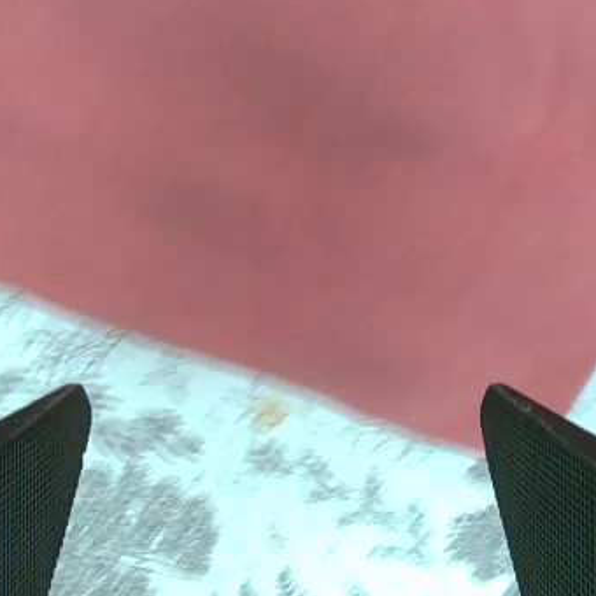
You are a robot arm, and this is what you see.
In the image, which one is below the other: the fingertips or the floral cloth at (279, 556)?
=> the floral cloth at (279, 556)
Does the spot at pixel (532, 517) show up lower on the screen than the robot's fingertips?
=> yep
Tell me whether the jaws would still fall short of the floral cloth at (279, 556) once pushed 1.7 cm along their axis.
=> yep
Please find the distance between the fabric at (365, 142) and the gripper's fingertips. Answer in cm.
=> 13.1 cm
